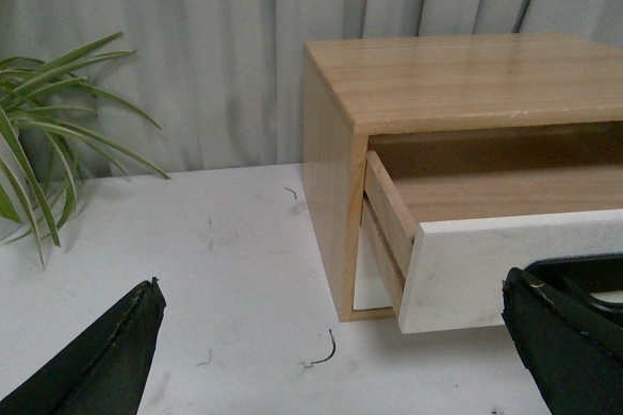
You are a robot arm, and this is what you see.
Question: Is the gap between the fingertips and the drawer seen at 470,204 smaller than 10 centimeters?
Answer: No.

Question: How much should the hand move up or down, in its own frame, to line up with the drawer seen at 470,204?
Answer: 11.8 centimeters down.

